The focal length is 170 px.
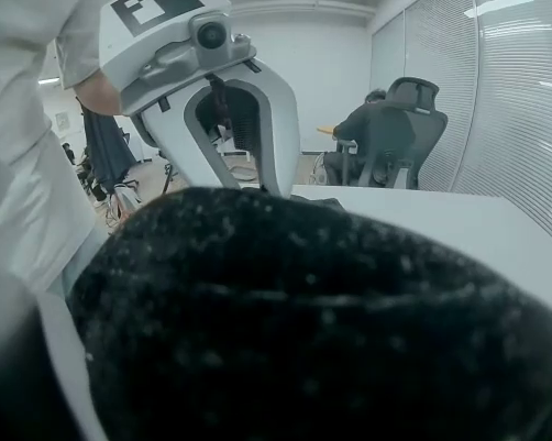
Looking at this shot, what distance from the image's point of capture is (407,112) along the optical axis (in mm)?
598

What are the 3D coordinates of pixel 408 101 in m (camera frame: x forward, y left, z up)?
(0.579, -0.678, 0.606)

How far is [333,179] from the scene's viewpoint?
4.598 feet

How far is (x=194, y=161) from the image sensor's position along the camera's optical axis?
0.099 metres

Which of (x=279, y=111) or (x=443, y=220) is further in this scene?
(x=443, y=220)

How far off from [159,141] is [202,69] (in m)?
0.069

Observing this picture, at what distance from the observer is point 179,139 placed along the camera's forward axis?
0.097 metres

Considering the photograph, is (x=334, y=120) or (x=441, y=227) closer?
(x=441, y=227)

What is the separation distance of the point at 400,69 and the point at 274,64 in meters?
2.037

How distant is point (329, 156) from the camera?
1411mm

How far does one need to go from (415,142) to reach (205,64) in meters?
1.069

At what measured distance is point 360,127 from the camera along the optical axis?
0.935m

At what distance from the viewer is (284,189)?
0.102 metres

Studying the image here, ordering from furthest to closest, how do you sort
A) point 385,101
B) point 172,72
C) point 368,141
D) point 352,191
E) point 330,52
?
point 330,52, point 368,141, point 385,101, point 352,191, point 172,72

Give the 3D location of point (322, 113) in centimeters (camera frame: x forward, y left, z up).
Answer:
(246.4, -78.7, 183.8)

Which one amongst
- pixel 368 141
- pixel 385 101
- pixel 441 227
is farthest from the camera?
pixel 368 141

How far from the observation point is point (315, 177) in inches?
80.56

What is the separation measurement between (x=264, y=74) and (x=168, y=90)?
0.076m

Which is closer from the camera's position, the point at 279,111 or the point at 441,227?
the point at 279,111

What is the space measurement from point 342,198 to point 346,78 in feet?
9.973

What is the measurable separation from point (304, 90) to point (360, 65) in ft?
3.506

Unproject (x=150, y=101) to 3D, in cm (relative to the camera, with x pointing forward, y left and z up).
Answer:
(9.4, 9.9, 8.8)

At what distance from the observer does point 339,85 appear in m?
2.141
